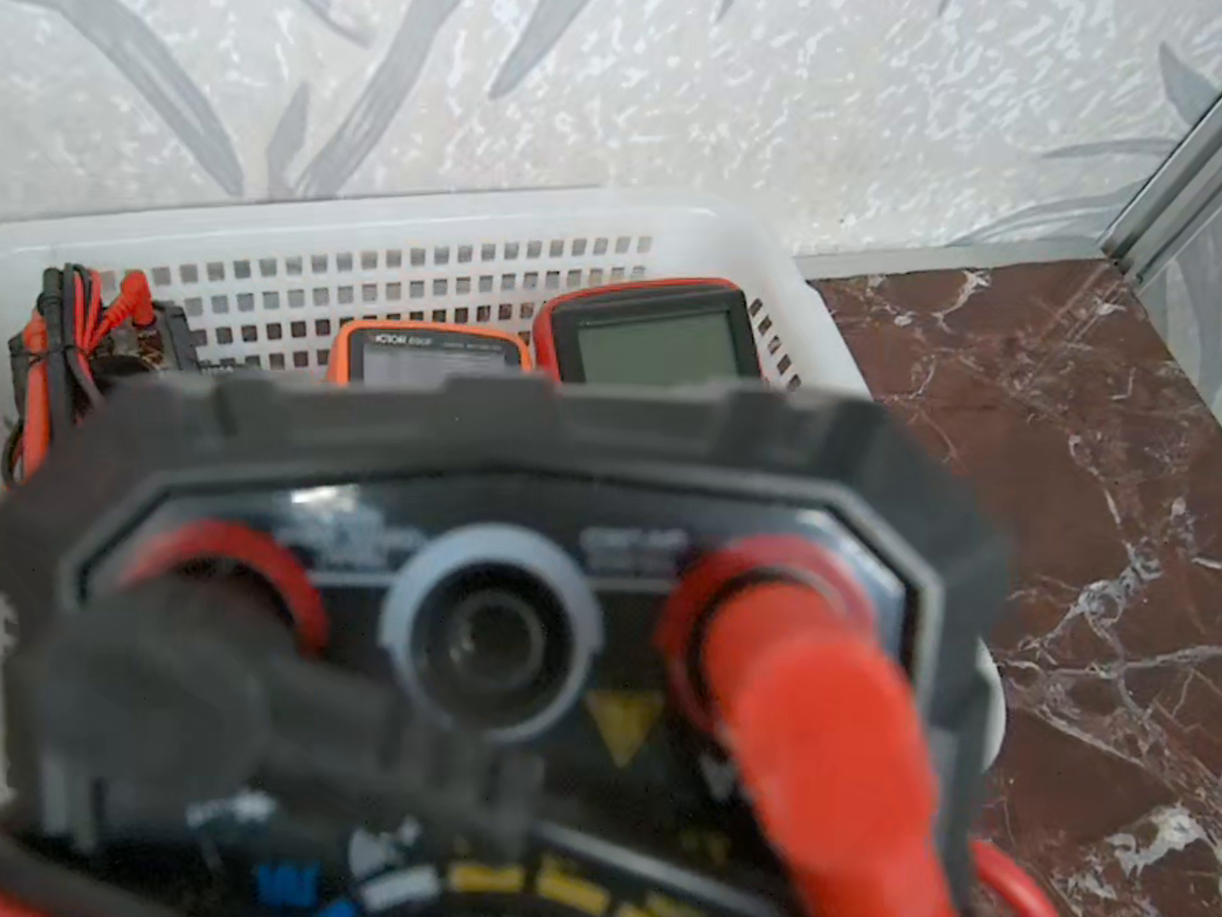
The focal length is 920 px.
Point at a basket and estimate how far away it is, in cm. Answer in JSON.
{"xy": [274, 272], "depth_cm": 38.3}
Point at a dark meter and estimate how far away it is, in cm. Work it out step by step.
Position in the image: (648, 329)
Edge pixels: (534, 344), (751, 325)
Apparent size = √((751 - 534)² + (344 - 325)²) = 218 px
True size ≈ 8.7 cm
Distance = focal length × true size / apparent size = 920 × 8.7 / 218 = 36.7 cm
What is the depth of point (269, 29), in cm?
40.5
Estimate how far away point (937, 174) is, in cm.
57.6
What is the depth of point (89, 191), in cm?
44.6
